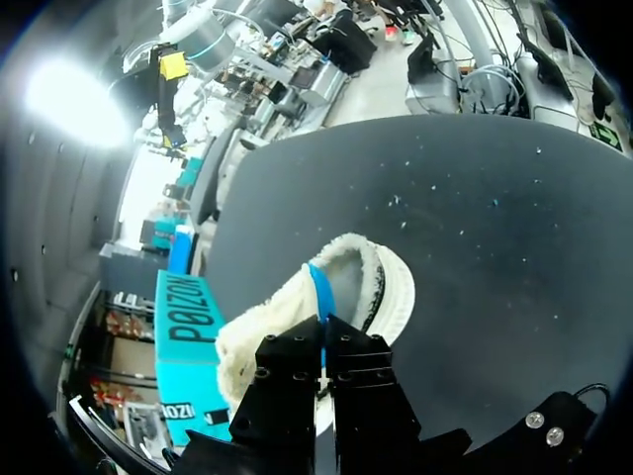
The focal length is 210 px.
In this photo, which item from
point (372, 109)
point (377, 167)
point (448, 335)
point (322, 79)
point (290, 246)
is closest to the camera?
point (448, 335)

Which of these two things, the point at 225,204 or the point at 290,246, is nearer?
the point at 290,246

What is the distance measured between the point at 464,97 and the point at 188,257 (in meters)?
1.68

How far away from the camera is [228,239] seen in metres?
0.47

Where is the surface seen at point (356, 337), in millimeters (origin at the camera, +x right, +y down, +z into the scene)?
(15, 43, 88)

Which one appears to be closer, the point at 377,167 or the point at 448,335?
the point at 448,335

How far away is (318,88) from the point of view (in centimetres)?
140.4

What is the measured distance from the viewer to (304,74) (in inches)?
53.70

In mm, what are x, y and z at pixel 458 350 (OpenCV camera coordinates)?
(93, 74, 108)

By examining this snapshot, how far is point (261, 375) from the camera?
0.223ft

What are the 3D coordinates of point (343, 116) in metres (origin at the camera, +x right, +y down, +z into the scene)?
(0.167, -1.023, 1.455)

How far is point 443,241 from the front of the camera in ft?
0.45

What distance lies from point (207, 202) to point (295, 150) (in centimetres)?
93.4

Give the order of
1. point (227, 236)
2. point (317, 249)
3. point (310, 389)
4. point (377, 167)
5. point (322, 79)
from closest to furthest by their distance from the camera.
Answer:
point (310, 389)
point (377, 167)
point (317, 249)
point (227, 236)
point (322, 79)

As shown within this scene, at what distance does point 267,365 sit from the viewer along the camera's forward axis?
0.236 ft

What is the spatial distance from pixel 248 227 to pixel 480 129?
0.39m

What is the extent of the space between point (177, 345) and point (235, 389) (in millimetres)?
241

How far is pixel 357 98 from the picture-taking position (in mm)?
1388

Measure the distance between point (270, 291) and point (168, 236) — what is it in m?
1.70

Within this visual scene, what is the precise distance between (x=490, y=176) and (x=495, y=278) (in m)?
0.08

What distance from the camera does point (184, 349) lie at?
0.797 feet

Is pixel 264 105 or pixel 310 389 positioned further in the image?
pixel 264 105

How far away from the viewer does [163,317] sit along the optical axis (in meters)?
0.29
